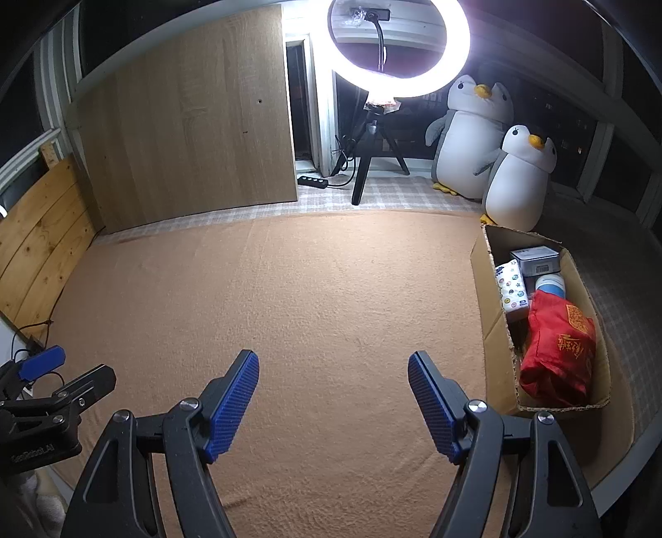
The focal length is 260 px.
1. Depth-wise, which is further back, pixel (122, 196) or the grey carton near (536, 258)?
Pixel (122, 196)
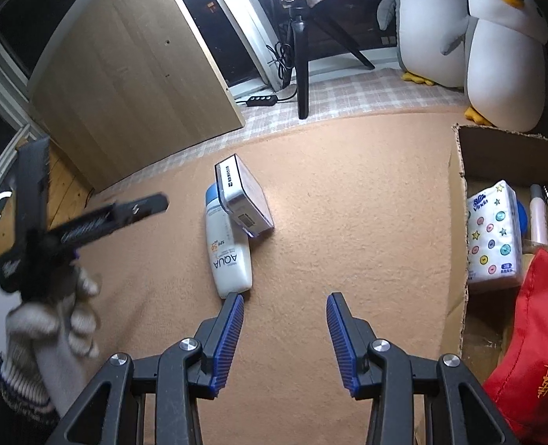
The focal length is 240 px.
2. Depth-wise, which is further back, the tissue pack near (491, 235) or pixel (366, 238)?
Pixel (366, 238)
